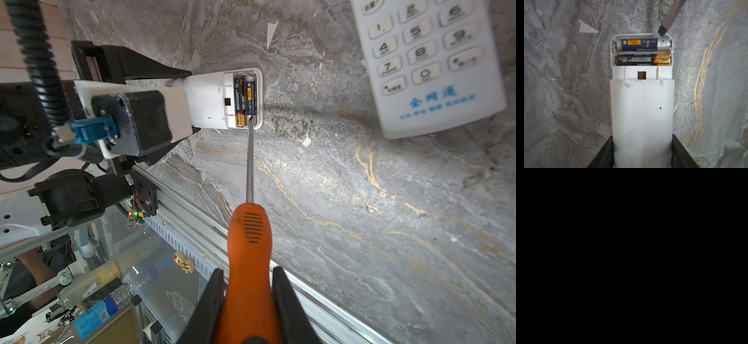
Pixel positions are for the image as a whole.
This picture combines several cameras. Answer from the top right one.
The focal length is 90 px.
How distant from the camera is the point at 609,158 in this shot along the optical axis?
7.7 centimetres

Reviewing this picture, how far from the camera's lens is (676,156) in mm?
71

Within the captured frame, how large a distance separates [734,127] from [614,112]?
0.12m

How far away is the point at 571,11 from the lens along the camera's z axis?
91mm

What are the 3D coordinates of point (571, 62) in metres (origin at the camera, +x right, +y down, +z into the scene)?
(-0.065, -0.020, 0.099)

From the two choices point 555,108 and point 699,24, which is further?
point 555,108

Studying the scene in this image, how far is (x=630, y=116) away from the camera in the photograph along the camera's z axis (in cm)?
7.7

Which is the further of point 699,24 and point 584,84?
point 584,84

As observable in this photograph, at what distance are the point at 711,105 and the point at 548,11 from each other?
17.5cm

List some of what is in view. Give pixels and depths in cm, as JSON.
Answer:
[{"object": "black gold-tipped cylindrical battery", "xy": [636, 60], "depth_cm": 7.8}, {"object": "white plastic remote control", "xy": [641, 113], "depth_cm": 7.6}, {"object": "slim dark-blue cylindrical battery", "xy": [639, 44], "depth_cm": 7.7}]

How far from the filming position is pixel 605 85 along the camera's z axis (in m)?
0.10

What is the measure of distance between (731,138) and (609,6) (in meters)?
0.17

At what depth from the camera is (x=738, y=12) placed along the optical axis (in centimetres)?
7.3

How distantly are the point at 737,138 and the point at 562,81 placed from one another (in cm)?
19.1

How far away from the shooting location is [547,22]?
0.314 feet

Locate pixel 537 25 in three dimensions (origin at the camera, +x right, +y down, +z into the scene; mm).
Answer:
(-94, -52, 97)

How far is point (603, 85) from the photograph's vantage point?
0.10 metres
